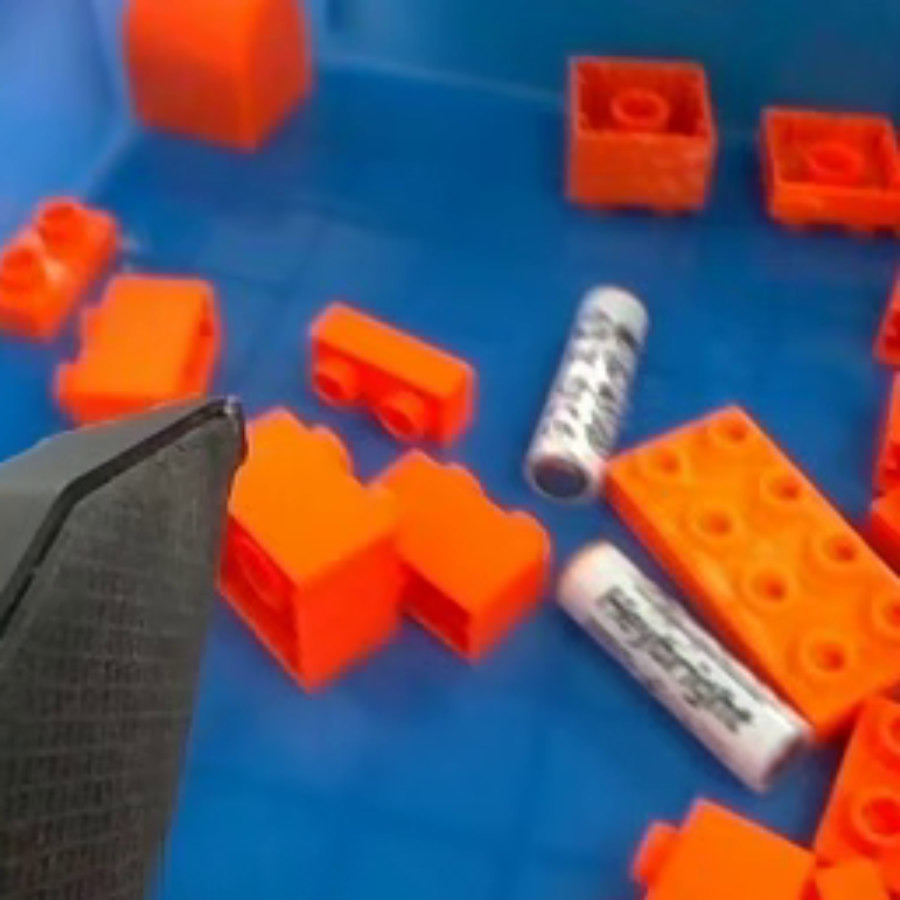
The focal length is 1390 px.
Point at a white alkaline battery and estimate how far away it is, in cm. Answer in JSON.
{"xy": [618, 607], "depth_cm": 22.2}
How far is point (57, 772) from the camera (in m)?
0.068
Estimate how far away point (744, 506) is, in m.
0.240
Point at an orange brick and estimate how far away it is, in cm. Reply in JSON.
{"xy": [775, 565], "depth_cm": 22.8}
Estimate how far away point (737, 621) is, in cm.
22.4
